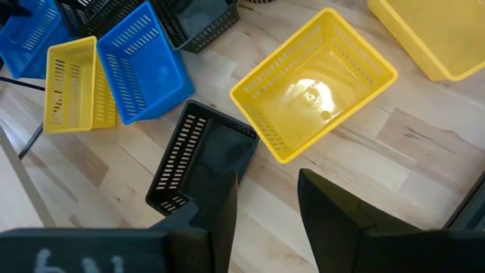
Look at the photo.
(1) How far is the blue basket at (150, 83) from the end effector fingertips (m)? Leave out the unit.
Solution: 0.372
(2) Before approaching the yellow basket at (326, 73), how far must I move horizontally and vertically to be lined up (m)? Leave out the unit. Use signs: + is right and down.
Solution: [+0.095, -0.022]
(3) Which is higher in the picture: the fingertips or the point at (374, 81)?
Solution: the point at (374, 81)
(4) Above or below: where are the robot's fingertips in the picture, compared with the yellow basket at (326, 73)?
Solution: below
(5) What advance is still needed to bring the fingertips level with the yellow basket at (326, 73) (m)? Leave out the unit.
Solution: 0.239
